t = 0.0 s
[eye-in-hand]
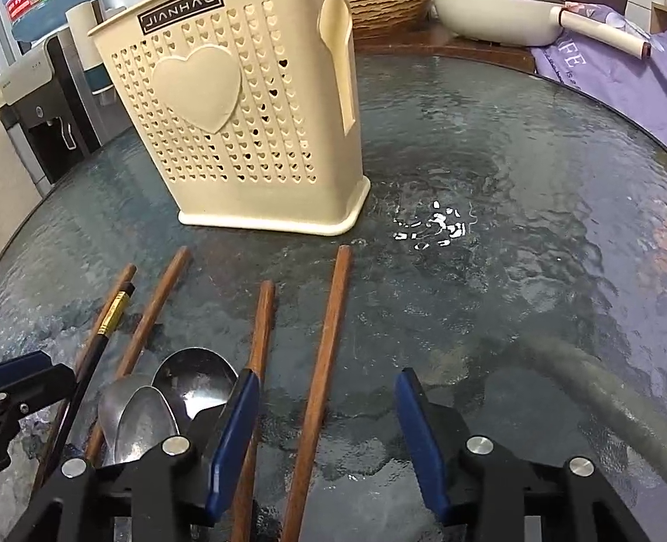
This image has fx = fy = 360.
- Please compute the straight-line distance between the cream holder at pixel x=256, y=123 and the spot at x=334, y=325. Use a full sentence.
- The Euclidean distance from the cream holder at pixel x=256, y=123 to the spot at x=334, y=325 measures 0.107 m.
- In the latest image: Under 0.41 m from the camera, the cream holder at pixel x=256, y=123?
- Yes.
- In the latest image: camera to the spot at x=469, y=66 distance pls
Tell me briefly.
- The depth at the spot at x=469, y=66 is 0.461 m.
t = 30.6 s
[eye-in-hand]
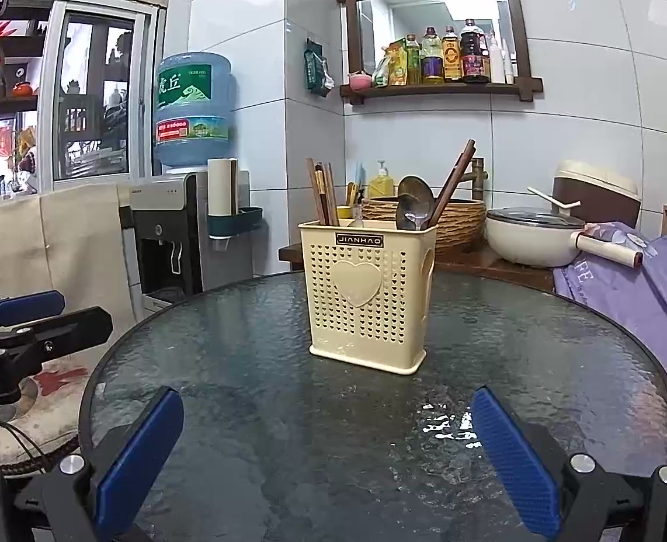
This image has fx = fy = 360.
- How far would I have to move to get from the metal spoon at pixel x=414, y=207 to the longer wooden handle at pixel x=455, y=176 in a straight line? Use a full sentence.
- Going straight from the metal spoon at pixel x=414, y=207 to the longer wooden handle at pixel x=455, y=176 covers 0.067 m.
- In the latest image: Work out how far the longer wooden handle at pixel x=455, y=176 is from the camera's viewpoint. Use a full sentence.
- The depth of the longer wooden handle at pixel x=455, y=176 is 0.372 m.
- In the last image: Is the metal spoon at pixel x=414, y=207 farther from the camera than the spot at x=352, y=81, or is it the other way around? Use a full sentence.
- Of the pair the metal spoon at pixel x=414, y=207 and the spot at x=352, y=81, the one farther out is the spot at x=352, y=81.
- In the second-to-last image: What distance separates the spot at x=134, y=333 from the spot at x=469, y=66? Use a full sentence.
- The spot at x=469, y=66 lies at a distance from the spot at x=134, y=333 of about 0.554 m.
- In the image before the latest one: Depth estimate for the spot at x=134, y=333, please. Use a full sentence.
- In camera coordinates, the spot at x=134, y=333 has a depth of 0.183 m.
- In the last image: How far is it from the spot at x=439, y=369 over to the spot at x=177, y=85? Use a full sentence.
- Between the spot at x=439, y=369 and the spot at x=177, y=85, the distance is 1.085 m.
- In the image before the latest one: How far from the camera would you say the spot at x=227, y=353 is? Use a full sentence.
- From where the picture was taken, the spot at x=227, y=353 is about 0.166 m away.
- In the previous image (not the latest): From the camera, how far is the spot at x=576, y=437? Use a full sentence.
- The estimated depth of the spot at x=576, y=437 from the camera is 0.111 m.
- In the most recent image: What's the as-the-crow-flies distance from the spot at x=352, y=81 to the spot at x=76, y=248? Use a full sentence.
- The real-world distance between the spot at x=352, y=81 and the spot at x=76, y=248 is approximately 1.158 m.
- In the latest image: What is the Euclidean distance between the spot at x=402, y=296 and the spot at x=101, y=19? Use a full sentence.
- Measured point to point, the spot at x=402, y=296 and the spot at x=101, y=19 are 1.454 m apart.
